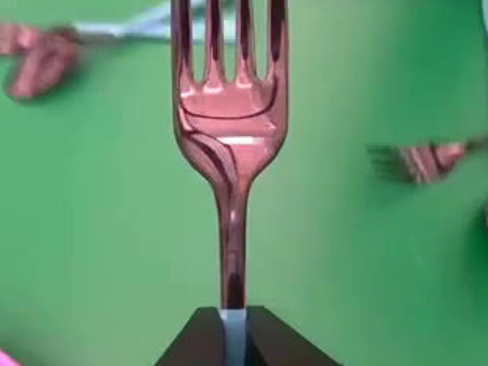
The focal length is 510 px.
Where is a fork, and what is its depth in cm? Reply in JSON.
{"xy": [229, 108], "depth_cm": 10.2}
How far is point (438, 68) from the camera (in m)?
0.292
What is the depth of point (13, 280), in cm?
26.8
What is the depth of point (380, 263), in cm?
25.4
